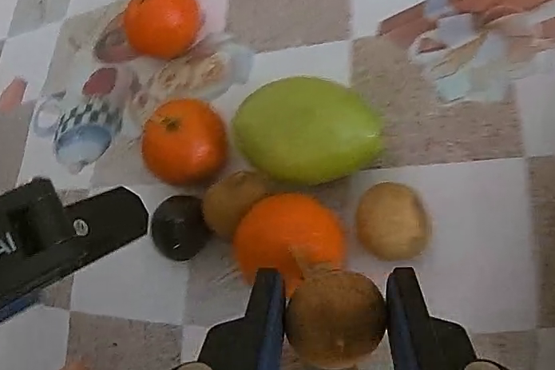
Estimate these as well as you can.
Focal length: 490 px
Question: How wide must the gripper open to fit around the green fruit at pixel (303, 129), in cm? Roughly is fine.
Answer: 5

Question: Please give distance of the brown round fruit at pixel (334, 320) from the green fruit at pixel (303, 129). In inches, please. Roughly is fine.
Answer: 3

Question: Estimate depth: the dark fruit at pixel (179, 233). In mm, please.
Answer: 177

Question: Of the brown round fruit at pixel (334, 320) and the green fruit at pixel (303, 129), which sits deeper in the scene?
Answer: green fruit

